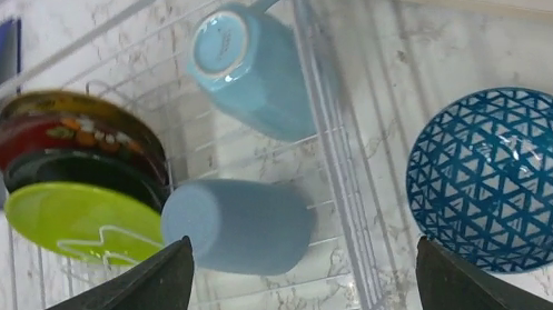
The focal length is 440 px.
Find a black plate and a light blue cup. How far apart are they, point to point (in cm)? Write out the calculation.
Black plate: pixel (87, 167), depth ~ 36.4 cm
Light blue cup: pixel (243, 60), depth ~ 27.6 cm
Gap across the image ~ 15.8 cm
Depth gap = 36.4 - 27.6 = 8.8 cm
Straight-line distance = sqrt(gap across the image**2 + depth gap**2) = sqrt(15.8**2 + 8.8**2) = 18.1 cm
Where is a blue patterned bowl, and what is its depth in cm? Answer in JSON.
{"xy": [507, 177], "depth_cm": 31.3}
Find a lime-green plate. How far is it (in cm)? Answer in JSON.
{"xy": [87, 222], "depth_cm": 38.7}
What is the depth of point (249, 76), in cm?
28.0
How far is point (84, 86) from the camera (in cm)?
55.0
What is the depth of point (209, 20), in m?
0.291
